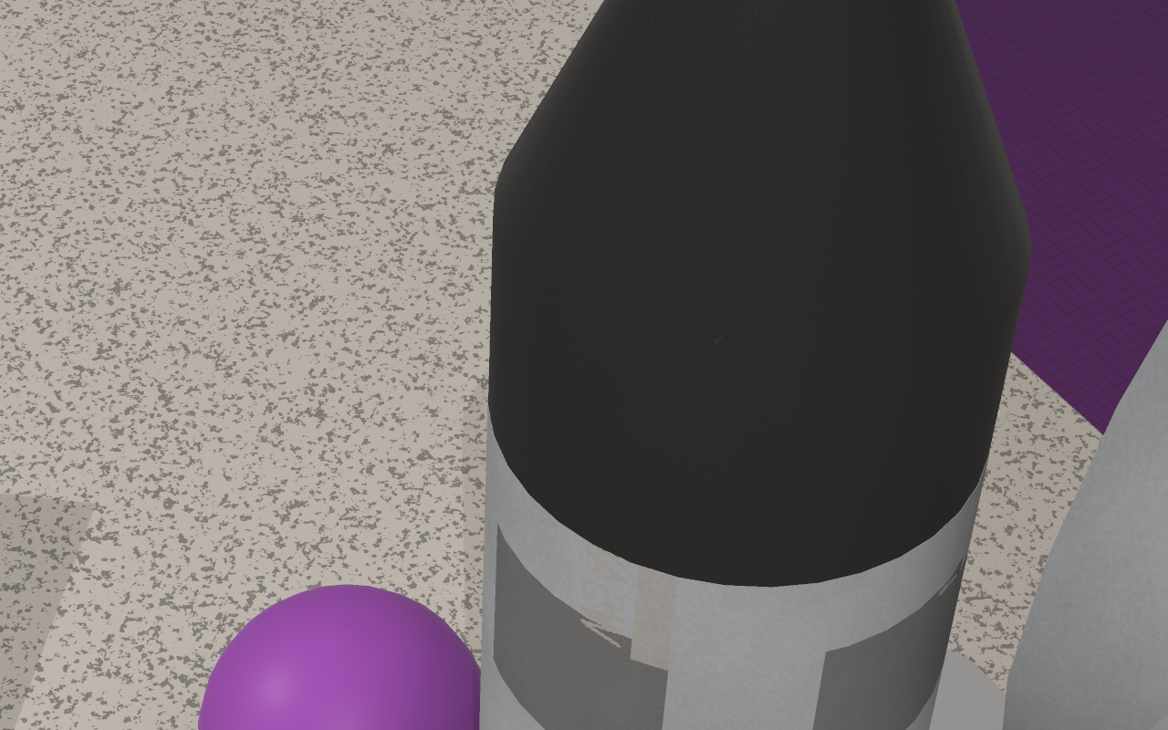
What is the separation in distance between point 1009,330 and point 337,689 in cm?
16.5

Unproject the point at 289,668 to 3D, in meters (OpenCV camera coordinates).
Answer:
(-0.054, 0.056, 0.456)

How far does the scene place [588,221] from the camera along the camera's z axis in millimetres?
325

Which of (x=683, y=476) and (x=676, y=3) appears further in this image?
(x=683, y=476)

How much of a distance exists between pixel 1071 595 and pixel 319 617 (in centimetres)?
16.3

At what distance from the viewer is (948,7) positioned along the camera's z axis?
0.320m

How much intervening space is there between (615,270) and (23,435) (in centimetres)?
28.6

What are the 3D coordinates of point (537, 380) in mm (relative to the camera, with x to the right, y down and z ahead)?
(-6, 2, 341)

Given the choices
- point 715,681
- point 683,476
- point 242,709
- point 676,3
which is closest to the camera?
point 676,3

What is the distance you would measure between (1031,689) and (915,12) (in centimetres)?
10.8

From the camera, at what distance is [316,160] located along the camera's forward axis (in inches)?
25.78

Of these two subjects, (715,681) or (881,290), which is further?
(715,681)

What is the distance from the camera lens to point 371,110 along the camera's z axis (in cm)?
67.2

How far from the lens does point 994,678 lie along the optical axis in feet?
1.750

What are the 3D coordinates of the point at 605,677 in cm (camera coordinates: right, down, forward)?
(0.3, 4.6, 36.8)

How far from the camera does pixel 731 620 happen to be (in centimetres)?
35.1

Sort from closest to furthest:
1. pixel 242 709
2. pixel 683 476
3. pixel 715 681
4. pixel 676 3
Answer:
1. pixel 676 3
2. pixel 683 476
3. pixel 715 681
4. pixel 242 709

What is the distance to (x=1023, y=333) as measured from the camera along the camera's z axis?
190.6 centimetres

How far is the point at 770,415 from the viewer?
1.063 ft

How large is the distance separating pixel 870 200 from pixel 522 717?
0.384ft

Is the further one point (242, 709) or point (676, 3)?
point (242, 709)

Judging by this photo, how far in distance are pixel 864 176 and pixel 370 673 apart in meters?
0.178

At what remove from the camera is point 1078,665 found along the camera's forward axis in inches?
14.04
